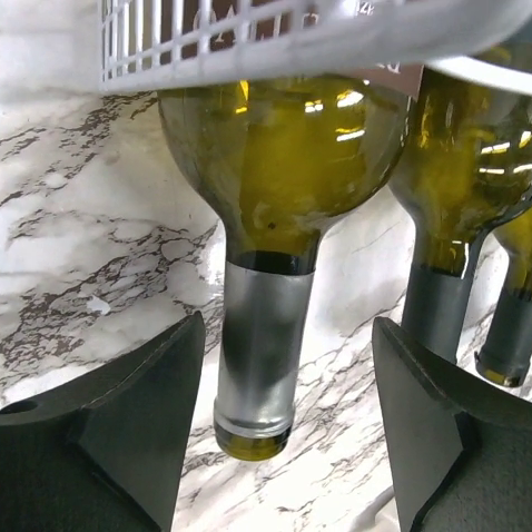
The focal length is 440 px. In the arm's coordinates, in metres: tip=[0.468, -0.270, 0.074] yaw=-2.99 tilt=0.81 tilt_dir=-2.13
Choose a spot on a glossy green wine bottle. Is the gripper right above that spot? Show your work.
Glossy green wine bottle: pixel (287, 154)
Spot straight below the gripper: (287, 325)
Gap right in the image ≈ -0.013 m
Gap up in the image ≈ 0.058 m
Image right, in the arm's axes = (cos(yaw), sin(yaw)) = (cos(-2.99), sin(-2.99)) = (-0.989, -0.151)
Image up, in the arm's axes = (-sin(yaw), cos(yaw)) = (0.151, -0.989)
Move = gap right * image right + gap up * image up = -0.013 * (-0.989, -0.151) + 0.058 * (0.151, -0.989) = (0.022, -0.055) m
Target = tip + move = (0.468, -0.270) + (0.022, -0.055) = (0.490, -0.325) m
Length of the move = sqrt(0.022^2 + (-0.055)^2) = 0.059 m
Lined up (within 0.02 m)? 0.059 >= 0.02, so no
